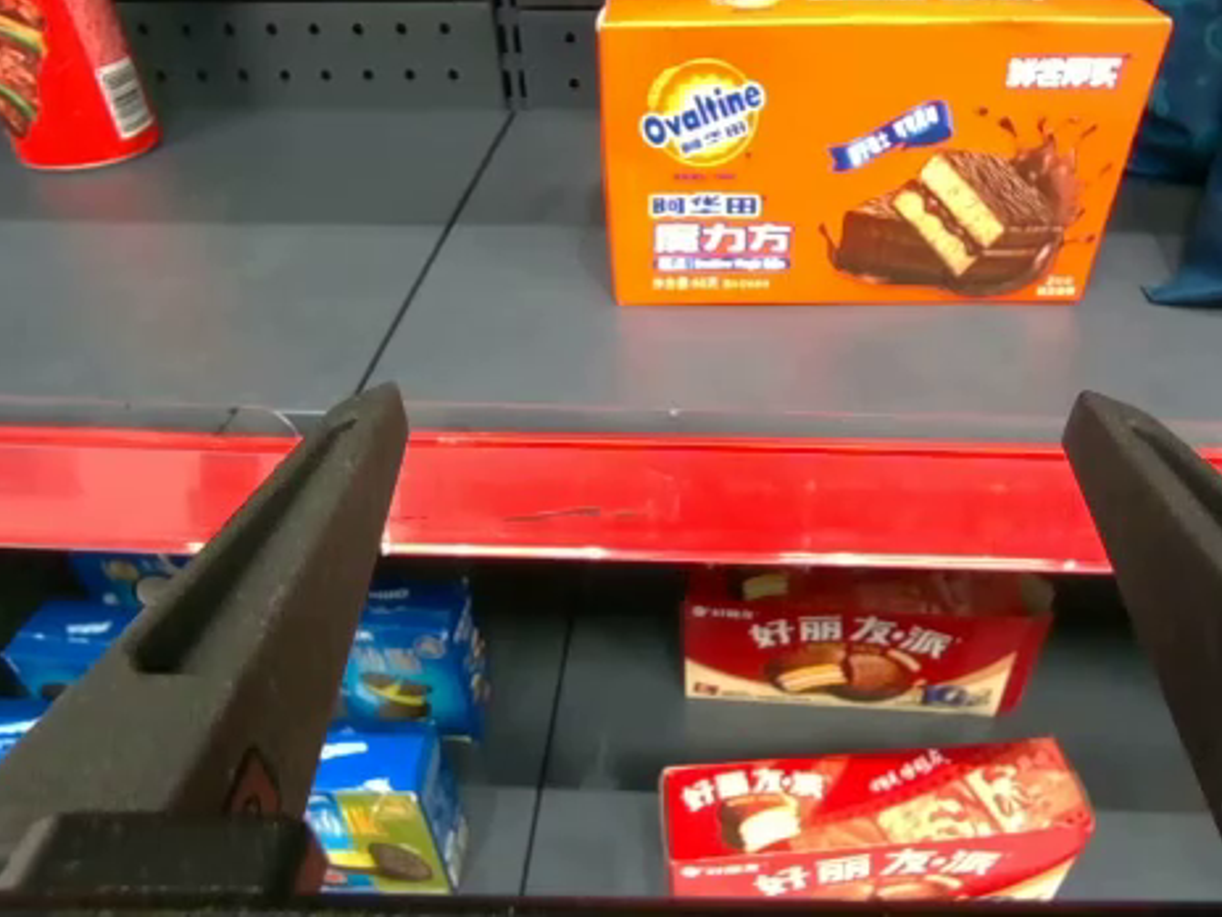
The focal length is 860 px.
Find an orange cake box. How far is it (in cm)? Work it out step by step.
Position in the image: (878, 143)
Opposite edges: (604, 146), (1128, 146)
Span in pixels = 1128 - 604 = 524 px
Actual span: about 17.0 cm
Distance from the camera = focal length * actual span / span in pixels = 860 * 17.0 / 524 = 27.9 cm
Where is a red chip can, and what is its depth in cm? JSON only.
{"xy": [48, 59], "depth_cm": 39.2}
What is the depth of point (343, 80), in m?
0.489
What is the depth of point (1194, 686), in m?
0.093
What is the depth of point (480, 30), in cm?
47.1
